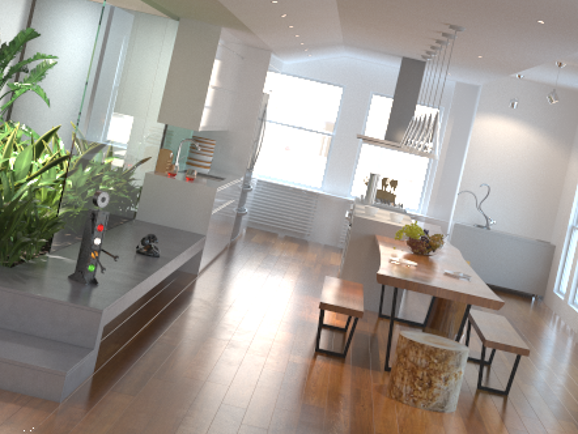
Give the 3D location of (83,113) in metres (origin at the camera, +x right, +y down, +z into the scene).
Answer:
(-1.38, -0.70, 7.77)

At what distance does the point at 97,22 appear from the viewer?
11.3m

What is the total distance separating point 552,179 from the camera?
14959mm

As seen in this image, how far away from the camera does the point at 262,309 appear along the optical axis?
31.8 feet

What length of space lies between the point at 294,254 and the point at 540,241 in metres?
3.28

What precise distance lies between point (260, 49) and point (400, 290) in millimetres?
3676

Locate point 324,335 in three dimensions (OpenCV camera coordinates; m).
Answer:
(0.28, 0.92, 9.14)

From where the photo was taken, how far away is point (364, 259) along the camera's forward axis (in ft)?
35.6

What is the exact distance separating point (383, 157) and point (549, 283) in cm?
283

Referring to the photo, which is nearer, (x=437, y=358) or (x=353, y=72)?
(x=437, y=358)

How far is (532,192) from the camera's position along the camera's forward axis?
1499cm

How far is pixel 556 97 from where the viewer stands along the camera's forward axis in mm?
11347

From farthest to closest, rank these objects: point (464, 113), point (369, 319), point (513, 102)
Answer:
point (464, 113) → point (513, 102) → point (369, 319)

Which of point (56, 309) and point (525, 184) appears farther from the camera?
point (525, 184)

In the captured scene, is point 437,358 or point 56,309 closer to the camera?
point 56,309

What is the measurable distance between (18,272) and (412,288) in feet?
8.61

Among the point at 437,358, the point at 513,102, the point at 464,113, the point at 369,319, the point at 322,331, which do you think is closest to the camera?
the point at 437,358

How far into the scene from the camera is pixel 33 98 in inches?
447

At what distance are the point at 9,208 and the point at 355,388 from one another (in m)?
2.45

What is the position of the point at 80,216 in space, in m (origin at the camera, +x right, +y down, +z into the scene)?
(-1.51, -0.01, 8.45)

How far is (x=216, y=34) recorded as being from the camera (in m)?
10.5

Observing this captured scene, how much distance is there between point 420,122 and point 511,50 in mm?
1546

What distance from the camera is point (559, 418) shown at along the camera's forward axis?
7980 mm
